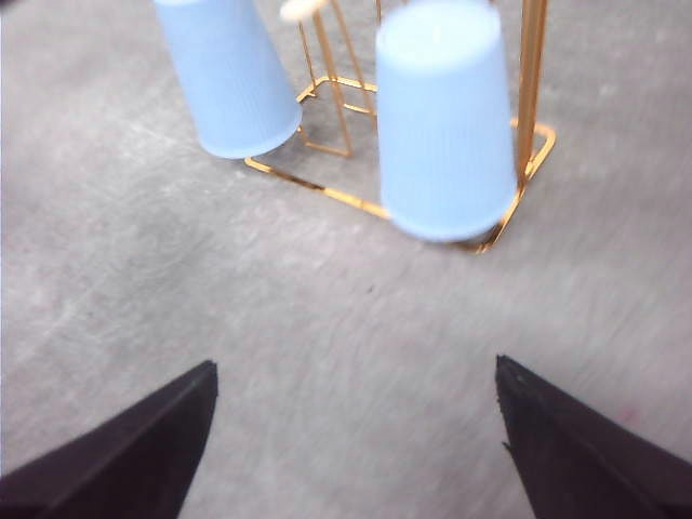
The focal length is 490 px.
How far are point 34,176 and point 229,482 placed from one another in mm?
378

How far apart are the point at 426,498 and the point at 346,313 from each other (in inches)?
4.65

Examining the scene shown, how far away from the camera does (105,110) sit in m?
0.520

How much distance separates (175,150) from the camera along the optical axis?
0.455 m

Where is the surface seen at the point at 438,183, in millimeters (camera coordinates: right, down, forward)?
(44, -39, 257)

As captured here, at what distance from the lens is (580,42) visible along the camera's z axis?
0.431 m

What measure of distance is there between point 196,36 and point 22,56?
49.6 cm

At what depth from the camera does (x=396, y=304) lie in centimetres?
31.2

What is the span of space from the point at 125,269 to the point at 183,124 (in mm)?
172

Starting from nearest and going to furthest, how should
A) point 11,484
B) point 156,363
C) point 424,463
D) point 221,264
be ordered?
point 11,484 < point 424,463 < point 156,363 < point 221,264

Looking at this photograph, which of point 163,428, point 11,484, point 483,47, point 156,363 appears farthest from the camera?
point 156,363

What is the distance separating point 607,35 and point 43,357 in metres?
0.518

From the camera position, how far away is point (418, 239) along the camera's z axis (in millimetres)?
339

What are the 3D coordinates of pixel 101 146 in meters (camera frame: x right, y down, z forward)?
(-0.249, -0.109, 0.482)

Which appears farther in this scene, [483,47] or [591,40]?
[591,40]

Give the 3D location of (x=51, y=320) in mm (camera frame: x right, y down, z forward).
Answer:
(-223, 46, 361)

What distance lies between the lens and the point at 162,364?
31.9 cm

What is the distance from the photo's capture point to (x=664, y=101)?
37.0 cm

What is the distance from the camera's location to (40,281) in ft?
1.270

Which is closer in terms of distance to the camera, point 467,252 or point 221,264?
point 467,252

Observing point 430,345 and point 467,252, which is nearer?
point 430,345

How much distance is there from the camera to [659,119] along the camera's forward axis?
0.360m

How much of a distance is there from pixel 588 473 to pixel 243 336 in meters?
0.262
